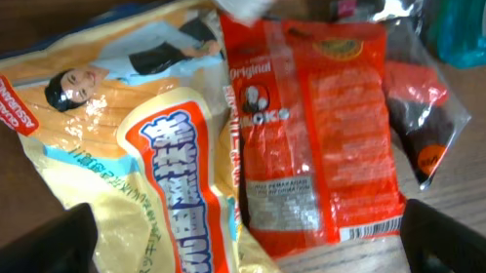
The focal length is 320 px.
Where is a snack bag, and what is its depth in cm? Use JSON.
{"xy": [326, 199], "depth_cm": 17.7}
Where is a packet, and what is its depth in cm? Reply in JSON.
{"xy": [109, 99], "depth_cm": 14.3}
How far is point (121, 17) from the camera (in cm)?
17.1
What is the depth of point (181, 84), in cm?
14.7
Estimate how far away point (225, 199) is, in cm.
14.1
